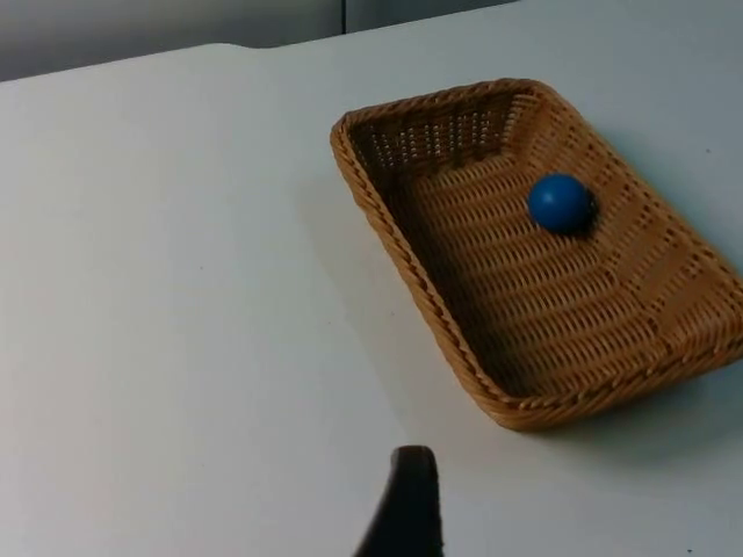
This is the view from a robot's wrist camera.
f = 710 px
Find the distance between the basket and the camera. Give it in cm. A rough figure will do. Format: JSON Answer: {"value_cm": 54}
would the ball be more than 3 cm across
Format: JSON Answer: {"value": true}
